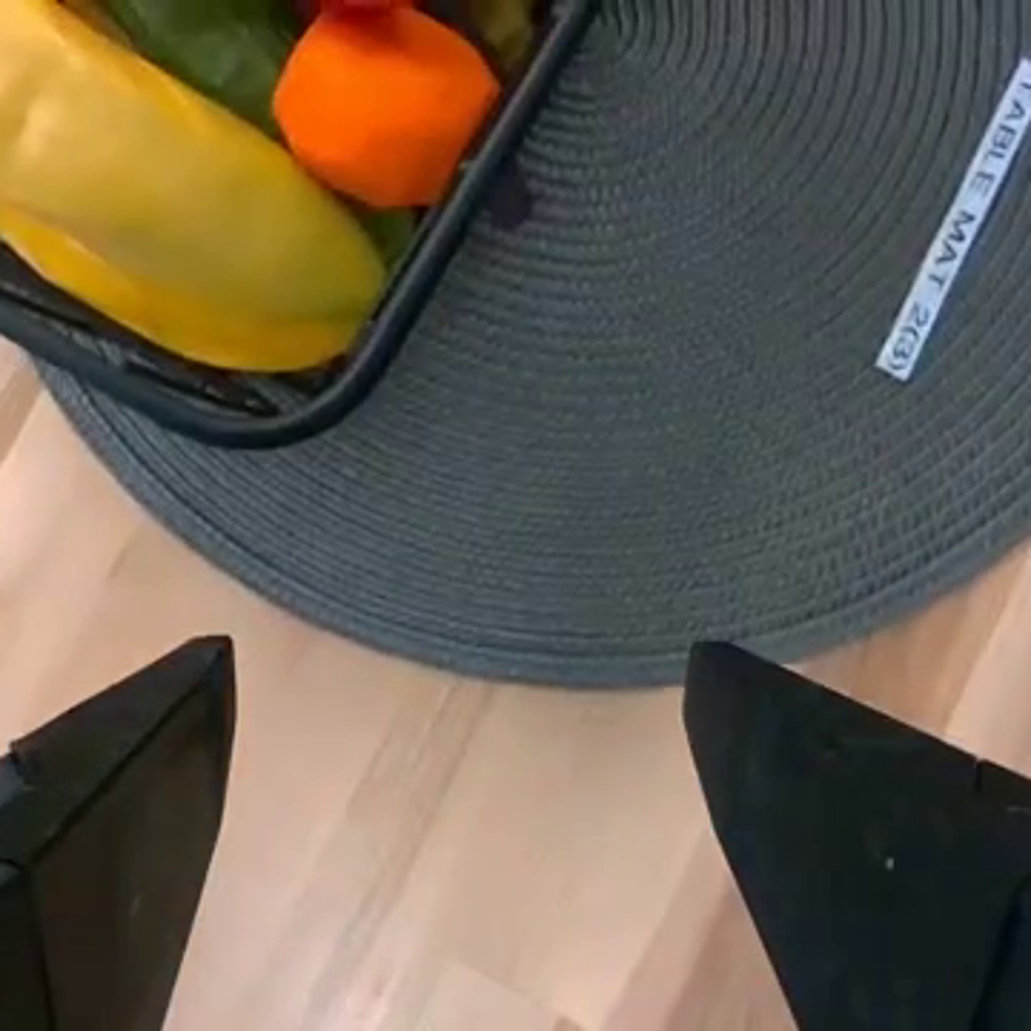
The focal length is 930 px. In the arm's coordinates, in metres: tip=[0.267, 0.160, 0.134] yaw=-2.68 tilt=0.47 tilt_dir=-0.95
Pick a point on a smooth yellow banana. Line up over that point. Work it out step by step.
Smooth yellow banana: at (93, 158)
Spot straight below the gripper: (479, 655)
Error right in the picture ≈ -0.064 m
Error up in the picture ≈ 0.088 m
Picture right, in the arm's axes = (cos(yaw), sin(yaw)) = (cos(-2.68), sin(-2.68)) = (-0.895, -0.445)
Picture up, in the arm's axes = (-sin(yaw), cos(yaw)) = (0.445, -0.895)
Move = error right × picture right + error up × picture up = -0.064 × (-0.895, -0.445) + 0.088 × (0.445, -0.895) = (0.096, -0.050) m
Goal = tip + move = (0.267, 0.160) + (0.096, -0.050) = (0.363, 0.110) m
Length of the move = √(0.096² + (-0.050)²) = 0.108 m
Lined up already (within 0.02 m)? 0.108 ≥ 0.02, so no
